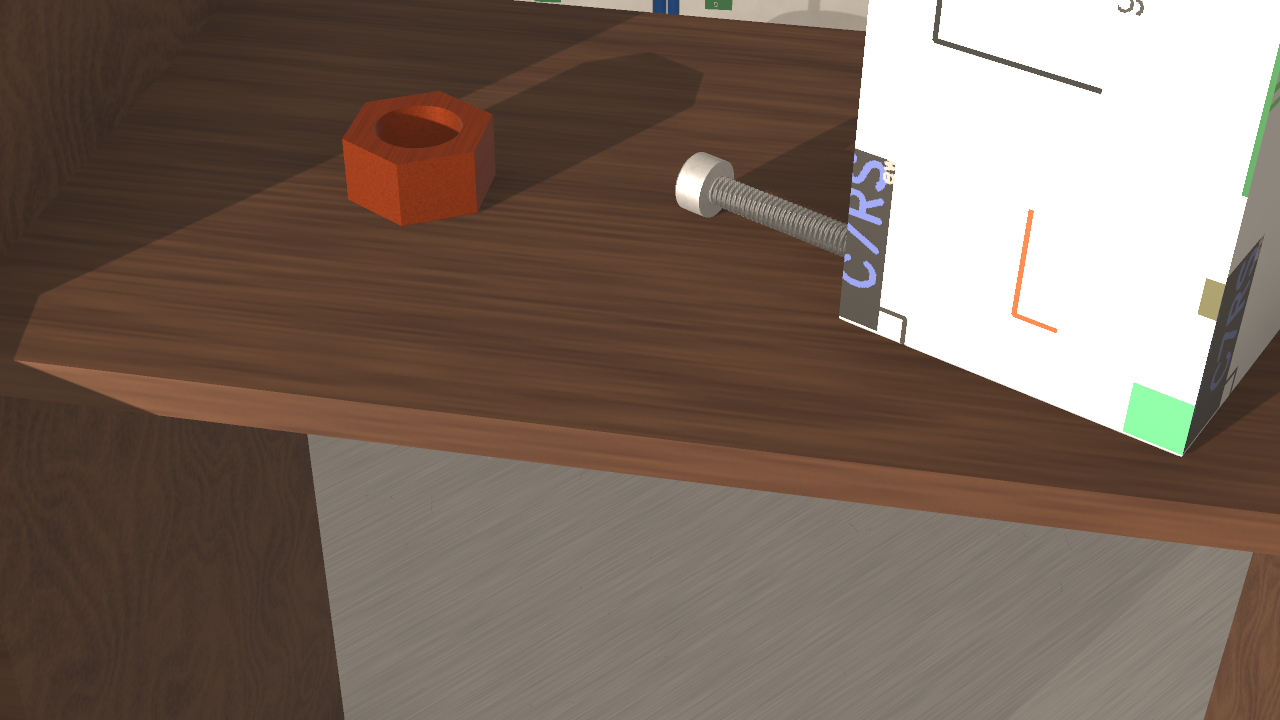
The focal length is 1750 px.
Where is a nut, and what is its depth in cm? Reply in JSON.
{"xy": [419, 172], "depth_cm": 32.5}
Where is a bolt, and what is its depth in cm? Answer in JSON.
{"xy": [719, 191], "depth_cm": 32.9}
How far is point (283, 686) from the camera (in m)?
0.51
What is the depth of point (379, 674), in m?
0.61
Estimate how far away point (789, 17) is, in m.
2.77
